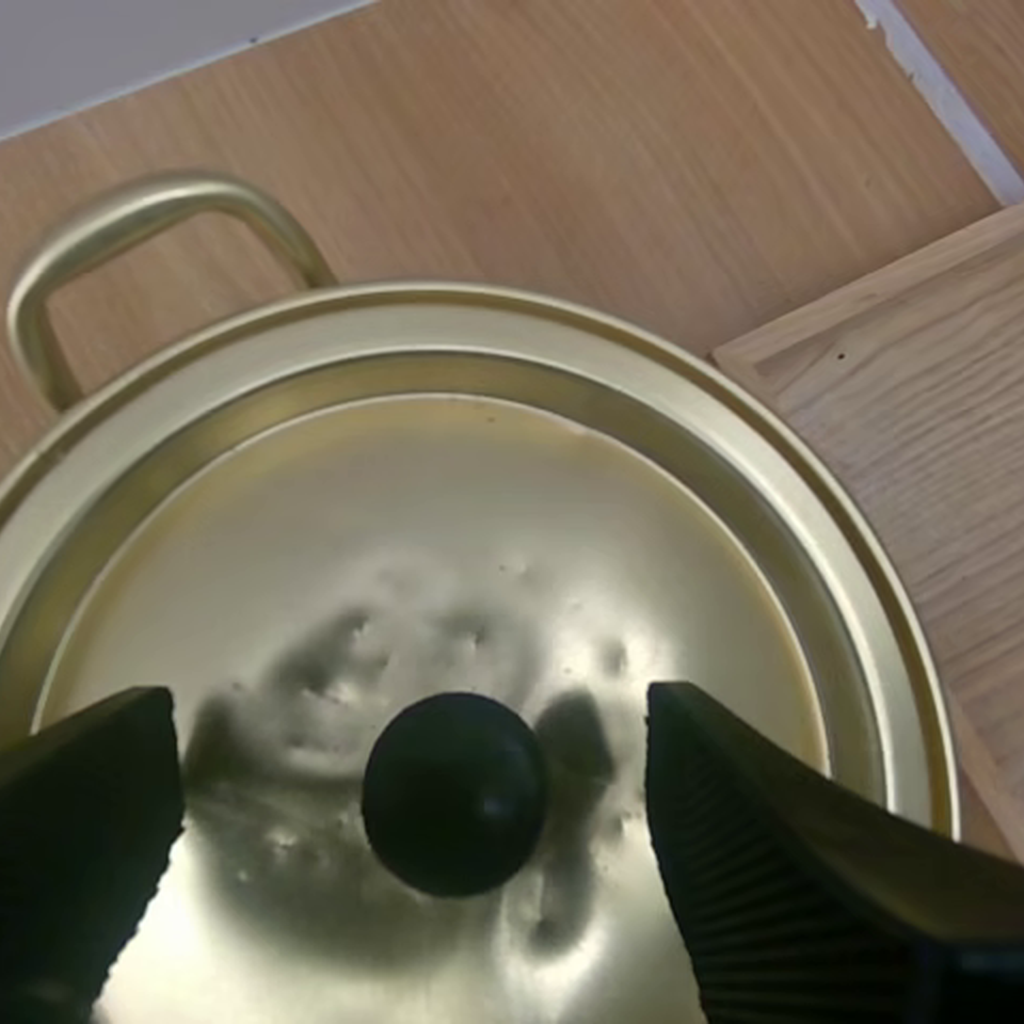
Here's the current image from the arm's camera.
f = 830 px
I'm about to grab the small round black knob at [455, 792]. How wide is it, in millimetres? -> 24 millimetres
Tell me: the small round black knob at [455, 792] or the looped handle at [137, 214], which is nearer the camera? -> the small round black knob
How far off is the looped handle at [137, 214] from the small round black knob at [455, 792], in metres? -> 0.100 metres
